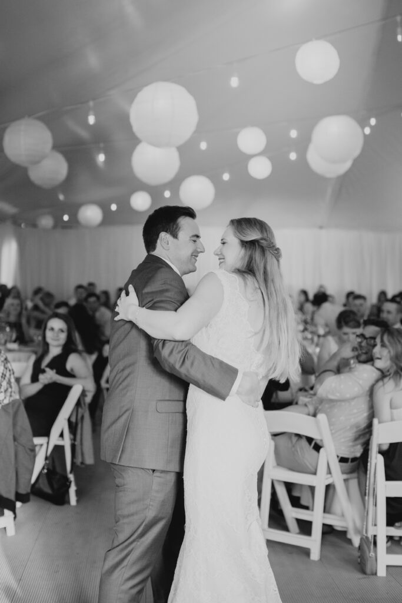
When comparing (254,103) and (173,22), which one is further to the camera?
(254,103)

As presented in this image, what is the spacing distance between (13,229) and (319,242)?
6.83m

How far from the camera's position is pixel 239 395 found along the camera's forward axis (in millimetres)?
1937

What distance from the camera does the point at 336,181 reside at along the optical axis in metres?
10.9

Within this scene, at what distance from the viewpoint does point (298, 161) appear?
10188 millimetres

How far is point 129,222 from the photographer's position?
13.5 meters

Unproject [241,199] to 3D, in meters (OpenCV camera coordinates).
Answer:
(0.78, -1.95, 11.55)

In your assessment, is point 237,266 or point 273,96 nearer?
point 237,266

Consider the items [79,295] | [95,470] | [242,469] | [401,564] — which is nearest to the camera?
[242,469]

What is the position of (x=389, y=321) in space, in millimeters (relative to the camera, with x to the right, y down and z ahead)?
(1929, 202, 6152)

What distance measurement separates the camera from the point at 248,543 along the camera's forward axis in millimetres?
1971

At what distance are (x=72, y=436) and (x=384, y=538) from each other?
2023 millimetres

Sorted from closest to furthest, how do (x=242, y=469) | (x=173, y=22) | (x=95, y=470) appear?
(x=242, y=469), (x=95, y=470), (x=173, y=22)

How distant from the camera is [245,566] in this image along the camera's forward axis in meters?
1.95

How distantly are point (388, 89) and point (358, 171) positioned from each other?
109 inches

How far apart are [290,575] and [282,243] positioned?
444 inches

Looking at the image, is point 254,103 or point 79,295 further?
point 79,295

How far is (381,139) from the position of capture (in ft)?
28.1

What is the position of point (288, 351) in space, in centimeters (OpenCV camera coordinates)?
(30, 17, 205)

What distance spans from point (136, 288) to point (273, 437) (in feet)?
5.41

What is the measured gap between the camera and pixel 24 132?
16.1 feet

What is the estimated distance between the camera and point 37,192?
10250 millimetres

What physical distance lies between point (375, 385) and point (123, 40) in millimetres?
3865
